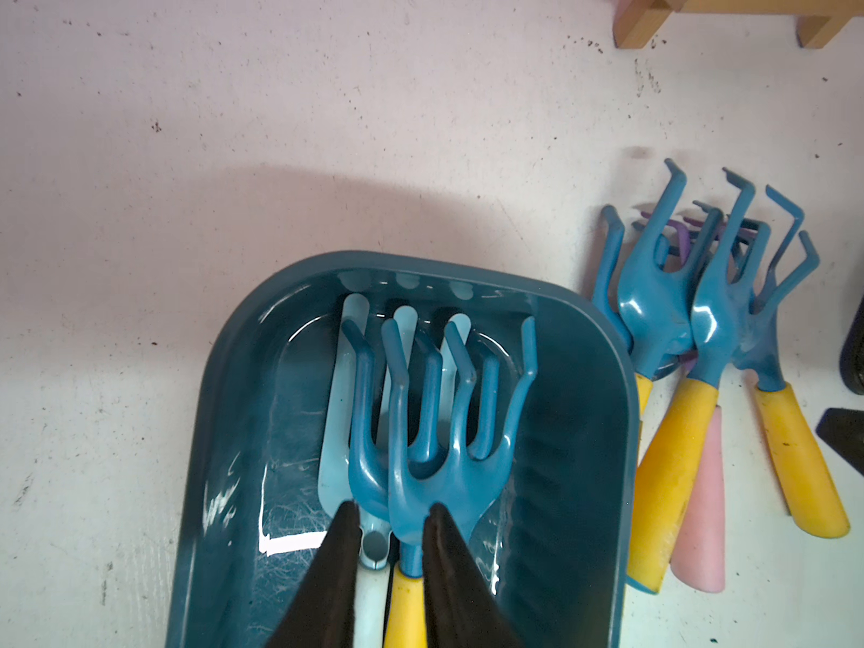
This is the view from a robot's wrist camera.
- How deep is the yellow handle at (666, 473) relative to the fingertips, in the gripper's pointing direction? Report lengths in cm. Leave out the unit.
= 6.7
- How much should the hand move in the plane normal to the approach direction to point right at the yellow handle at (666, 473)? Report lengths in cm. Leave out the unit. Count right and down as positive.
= +14.0, +6.0
